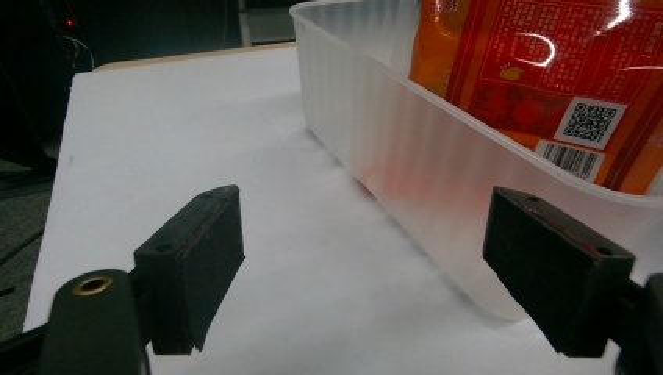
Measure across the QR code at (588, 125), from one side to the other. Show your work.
Physical span ≈ 2.5 cm
Opposite edges: (584, 146), (595, 100)
Span in pixels = √((595 − 584)² + (146 − 100)²) = 47 px
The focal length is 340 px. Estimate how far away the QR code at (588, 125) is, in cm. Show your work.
Distance from the camera = focal length × physical span / span in pixels = 340 × 2.5 / 47 = 18.1 cm
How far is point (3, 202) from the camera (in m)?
1.116
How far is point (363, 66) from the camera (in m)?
0.194
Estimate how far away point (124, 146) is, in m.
0.267
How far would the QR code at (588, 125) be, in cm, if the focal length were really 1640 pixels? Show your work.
Distance from the camera = focal length × physical span / span in pixels = 1640 × 2.5 / 47 = 87.2 cm
